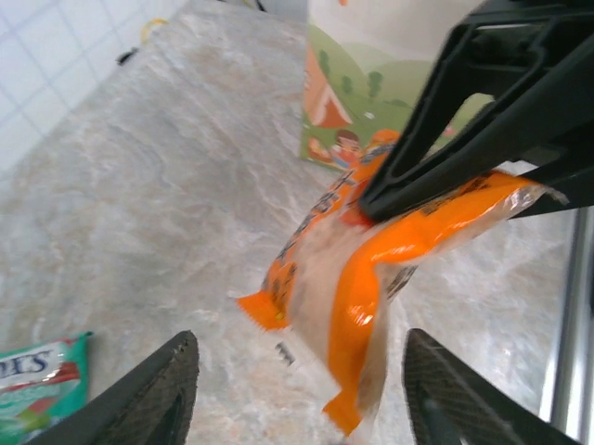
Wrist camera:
How far left or right, up or down, and forward or back must the fingertips move to reach the teal packet located at (x=37, y=380) (cm)? Leave out the unit. Count right and down and forward as positive.
Answer: (-24.9, +21.7, +16.5)
